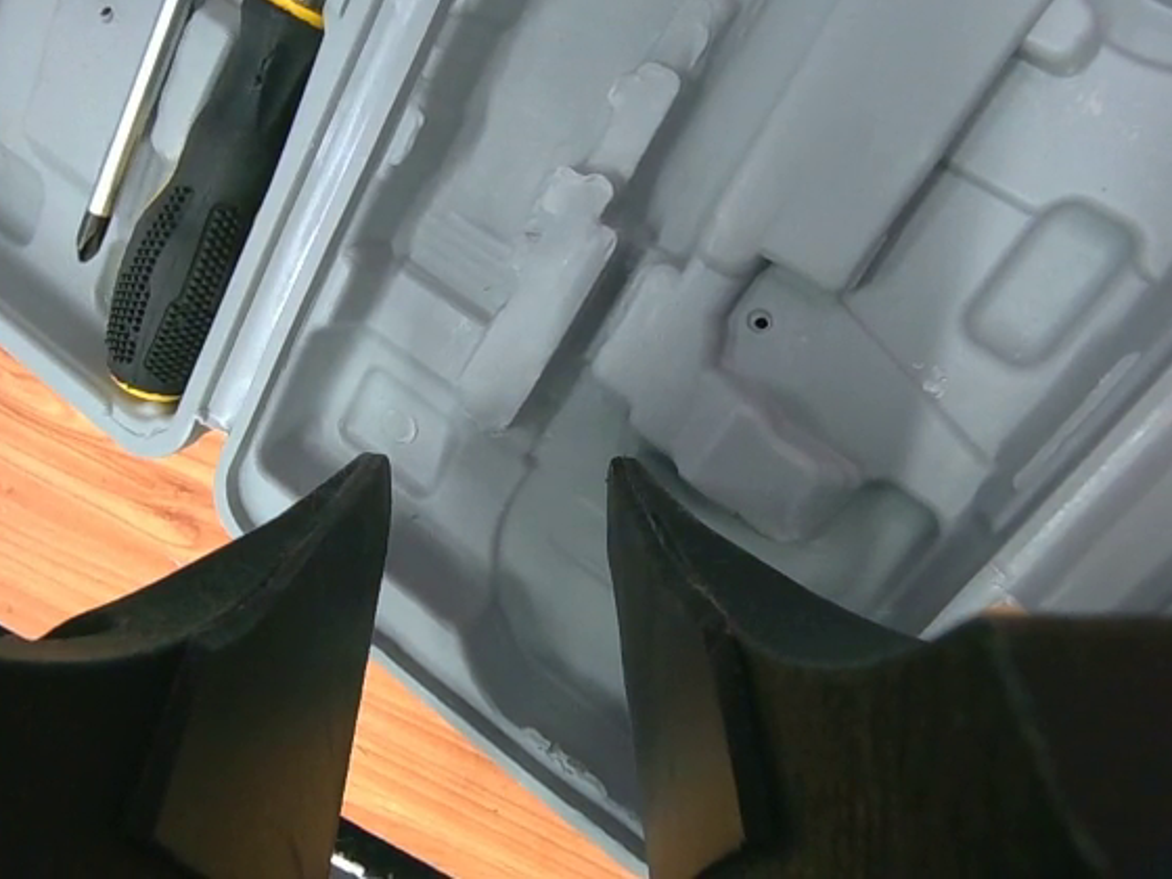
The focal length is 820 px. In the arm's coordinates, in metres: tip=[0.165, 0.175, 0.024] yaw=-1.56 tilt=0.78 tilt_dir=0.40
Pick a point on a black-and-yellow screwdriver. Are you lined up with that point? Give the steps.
Black-and-yellow screwdriver: pixel (187, 241)
Spot straight below the gripper: (515, 465)
Offset right in the image ≈ -0.057 m
Offset up in the image ≈ 0.043 m
Image right, in the arm's axes = (cos(yaw), sin(yaw)) = (cos(-1.56), sin(-1.56)) = (0.011, -1.000)
Image up, in the arm's axes = (-sin(yaw), cos(yaw)) = (1.000, 0.011)
Move = offset right × image right + offset up × image up = -0.057 × (0.011, -1.000) + 0.043 × (1.000, 0.011) = (0.042, 0.057) m
Target = tip + move = (0.165, 0.175) + (0.042, 0.057) = (0.207, 0.232) m
Length of the move = √(0.042² + 0.057²) = 0.071 m
Lined up (within 0.02 m)? 0.071 ≥ 0.02, so no
